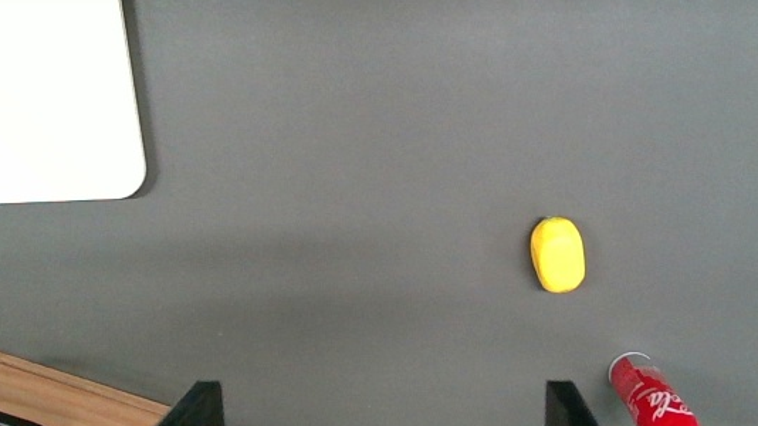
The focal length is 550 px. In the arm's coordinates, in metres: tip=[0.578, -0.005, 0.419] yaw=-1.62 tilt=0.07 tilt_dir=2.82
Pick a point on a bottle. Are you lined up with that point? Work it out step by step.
Bottle: pixel (666, 422)
Spot straight below the gripper: (412, 173)
Gap right in the image ≈ 0.230 m
Gap up in the image ≈ -0.215 m
Image right, in the arm's axes = (cos(yaw), sin(yaw)) = (cos(-1.62), sin(-1.62)) = (-0.049, -0.999)
Image up, in the arm's axes = (-sin(yaw), cos(yaw)) = (0.999, -0.049)
Move = gap right * image right + gap up * image up = 0.230 * (-0.049, -0.999) + (-0.215) * (0.999, -0.049) = (-0.226, -0.219) m
New position = tip + move = (0.578, -0.005) + (-0.226, -0.219) = (0.352, -0.224) m
Distance to move = sqrt((-0.226)^2 + (-0.219)^2) = 0.315 m
Lined up (within 0.02 m)? 0.315 >= 0.02, so no
